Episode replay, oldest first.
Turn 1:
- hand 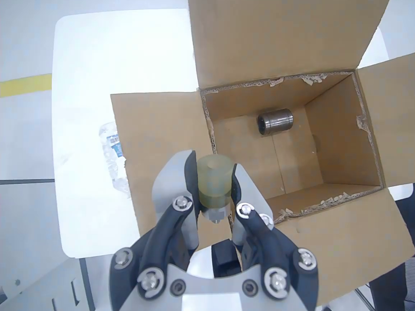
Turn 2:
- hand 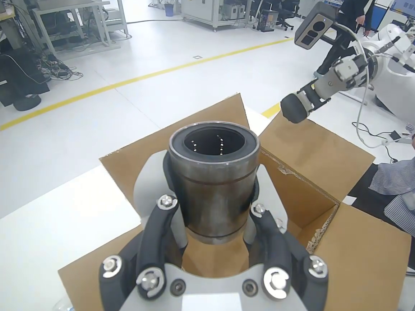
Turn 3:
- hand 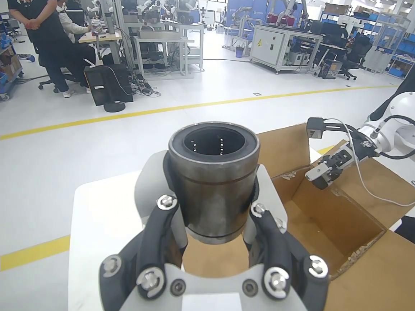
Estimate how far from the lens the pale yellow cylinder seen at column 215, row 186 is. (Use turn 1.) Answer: 114 mm
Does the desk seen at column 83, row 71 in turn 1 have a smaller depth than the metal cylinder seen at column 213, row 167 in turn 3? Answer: no
